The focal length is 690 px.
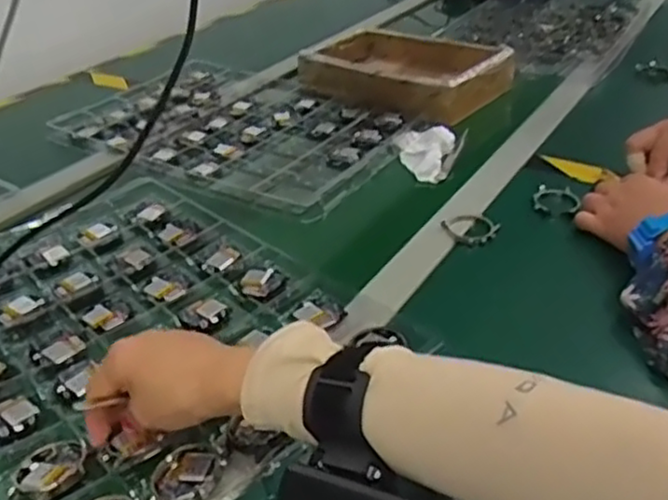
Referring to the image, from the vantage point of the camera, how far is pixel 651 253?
0.572 meters

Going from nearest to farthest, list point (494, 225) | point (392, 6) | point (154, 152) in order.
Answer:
point (494, 225), point (154, 152), point (392, 6)

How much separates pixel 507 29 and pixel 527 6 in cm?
12.0

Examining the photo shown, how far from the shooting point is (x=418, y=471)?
33.4 cm

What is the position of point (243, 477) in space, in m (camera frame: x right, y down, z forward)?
(-0.057, 0.143, 0.436)

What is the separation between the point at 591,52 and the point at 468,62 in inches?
8.16

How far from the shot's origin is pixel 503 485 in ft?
0.986

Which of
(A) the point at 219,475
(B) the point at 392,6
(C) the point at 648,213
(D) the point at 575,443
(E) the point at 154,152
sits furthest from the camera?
(B) the point at 392,6

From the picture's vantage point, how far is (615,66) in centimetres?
102.7

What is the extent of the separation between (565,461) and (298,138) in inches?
26.70

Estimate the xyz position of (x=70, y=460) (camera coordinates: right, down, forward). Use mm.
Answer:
(-172, 138, 453)

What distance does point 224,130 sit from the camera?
0.922 metres

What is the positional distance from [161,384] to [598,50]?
3.134 feet

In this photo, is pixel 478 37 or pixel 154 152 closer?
pixel 154 152

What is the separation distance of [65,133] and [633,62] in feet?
2.709

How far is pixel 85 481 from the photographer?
442mm

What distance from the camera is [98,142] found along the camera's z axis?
0.896m

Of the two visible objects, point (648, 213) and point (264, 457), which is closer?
point (264, 457)

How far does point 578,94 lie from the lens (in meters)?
1.027

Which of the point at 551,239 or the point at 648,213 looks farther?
the point at 551,239

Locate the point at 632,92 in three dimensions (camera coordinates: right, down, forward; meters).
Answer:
(0.440, -0.232, 1.023)

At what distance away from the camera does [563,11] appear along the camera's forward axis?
51.14 inches

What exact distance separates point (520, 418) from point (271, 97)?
798 millimetres
